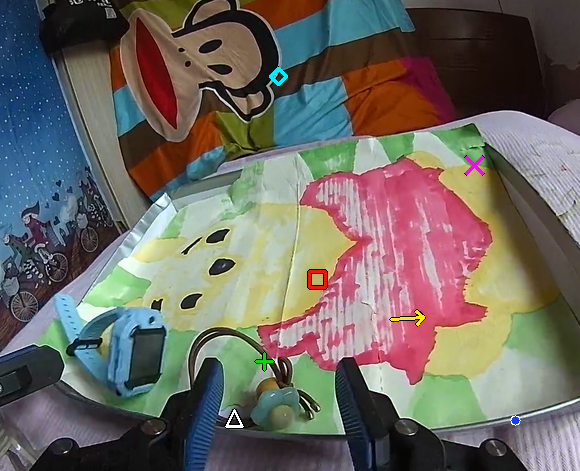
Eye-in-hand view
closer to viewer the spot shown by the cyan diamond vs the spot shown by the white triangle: the spot shown by the white triangle
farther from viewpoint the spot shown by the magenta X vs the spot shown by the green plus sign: the spot shown by the magenta X
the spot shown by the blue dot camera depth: 9.8 cm
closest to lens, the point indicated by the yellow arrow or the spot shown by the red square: the point indicated by the yellow arrow
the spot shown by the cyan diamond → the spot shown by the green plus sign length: 124.3 cm
